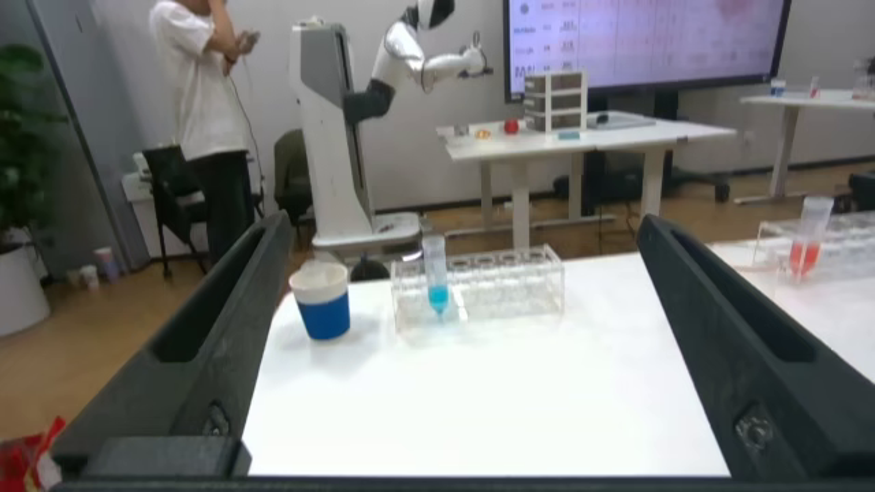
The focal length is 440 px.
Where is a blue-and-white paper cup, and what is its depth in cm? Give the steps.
Pixel: (320, 286)
Endpoints: (318, 262), (322, 339)
Apparent span = √((322 − 318)² + (339 − 262)²) = 77 px
Physical span ≈ 10.6 cm
Depth = focal length × physical span / apparent span = 440 × 10.6 / 77 = 60.6 cm
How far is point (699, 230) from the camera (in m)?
2.729
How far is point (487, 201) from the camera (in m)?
2.924
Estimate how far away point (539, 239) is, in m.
2.818
